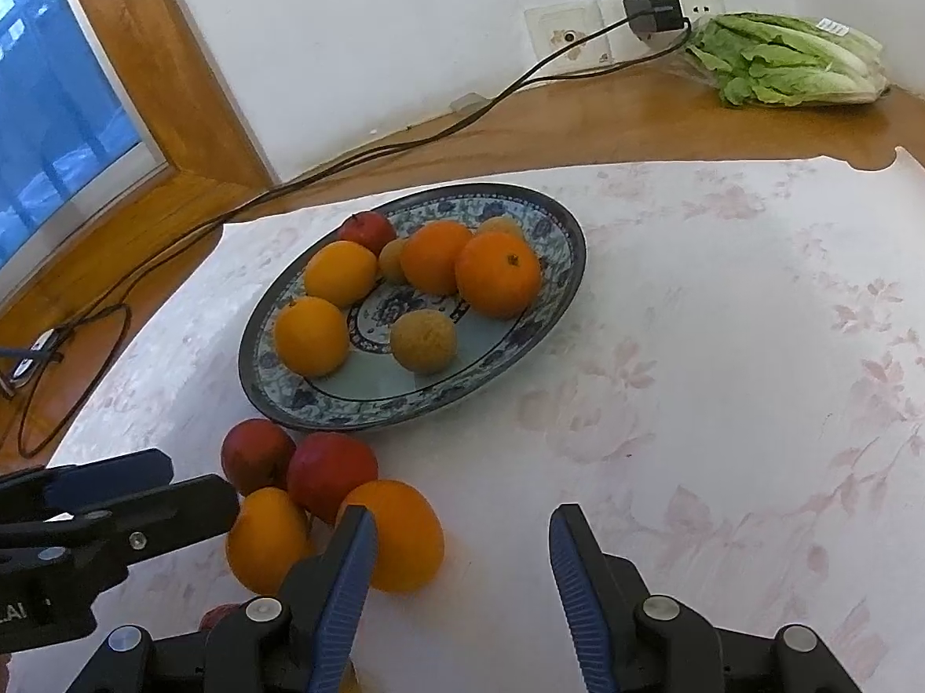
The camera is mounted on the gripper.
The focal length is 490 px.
Query: Can you estimate how wide the orange located at (497, 268) actually is? (in cm)
Result: 3.5 cm.
Query: Report the point-to-point distance between the orange located at (497, 268) and the yellow fruit located at (309, 331). (in cm)
Result: 8.4 cm.
Query: What's the distance to the yellow fruit located at (309, 331) from the camera position? (in cm)
Result: 19.9 cm.
